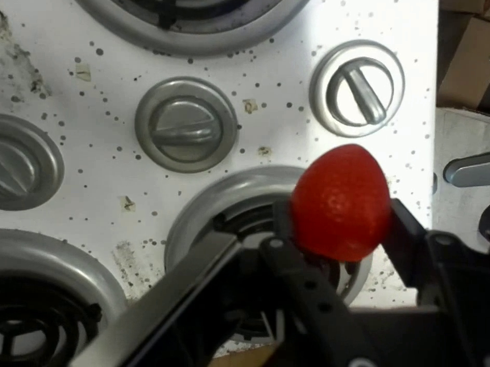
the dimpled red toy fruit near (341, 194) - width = 4.1 centimeters
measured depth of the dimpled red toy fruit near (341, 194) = 15.1 centimeters
